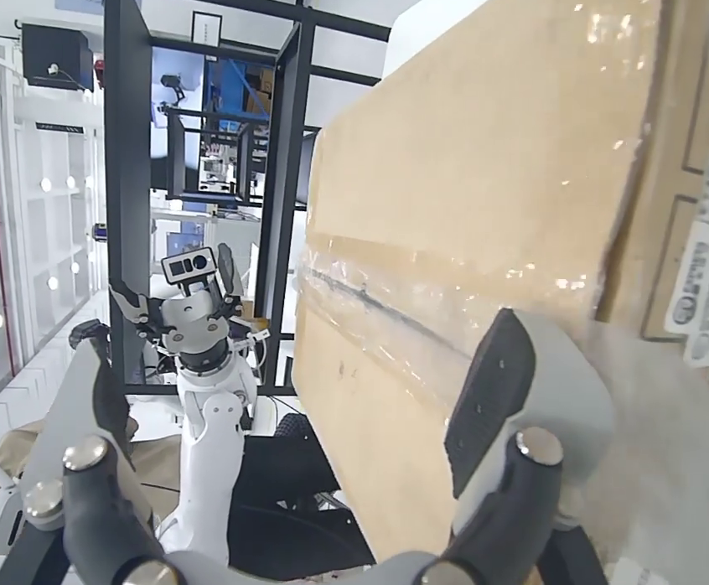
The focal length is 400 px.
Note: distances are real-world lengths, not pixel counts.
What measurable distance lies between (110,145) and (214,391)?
1.748 feet

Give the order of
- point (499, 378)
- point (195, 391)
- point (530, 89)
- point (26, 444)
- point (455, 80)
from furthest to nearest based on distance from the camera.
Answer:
point (26, 444) → point (195, 391) → point (455, 80) → point (530, 89) → point (499, 378)

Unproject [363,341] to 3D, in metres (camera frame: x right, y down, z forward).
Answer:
(0.004, 0.030, 0.229)

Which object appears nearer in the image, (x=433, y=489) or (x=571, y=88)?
(x=571, y=88)

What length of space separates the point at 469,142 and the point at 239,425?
1.622 ft

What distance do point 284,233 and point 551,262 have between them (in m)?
0.748

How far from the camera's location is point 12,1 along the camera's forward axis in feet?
9.645

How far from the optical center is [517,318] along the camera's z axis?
90 millimetres

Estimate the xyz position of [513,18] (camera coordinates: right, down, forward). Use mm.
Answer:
(47, -81, 121)

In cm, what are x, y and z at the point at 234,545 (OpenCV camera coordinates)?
(-23.3, 49.3, 75.1)

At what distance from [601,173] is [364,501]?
18.9 cm

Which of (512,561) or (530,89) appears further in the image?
(530,89)

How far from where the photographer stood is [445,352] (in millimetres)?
143

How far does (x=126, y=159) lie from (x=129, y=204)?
8.9cm

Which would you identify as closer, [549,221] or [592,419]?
[592,419]

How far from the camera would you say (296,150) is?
79.8 cm

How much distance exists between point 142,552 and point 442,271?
0.382 ft

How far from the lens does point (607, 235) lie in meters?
0.097

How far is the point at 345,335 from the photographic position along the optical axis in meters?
0.258

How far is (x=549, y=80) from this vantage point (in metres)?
0.102

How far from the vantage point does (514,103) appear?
0.373 ft

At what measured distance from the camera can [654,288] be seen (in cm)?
9.4

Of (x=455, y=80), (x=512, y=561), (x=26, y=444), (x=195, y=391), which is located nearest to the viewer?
(x=512, y=561)
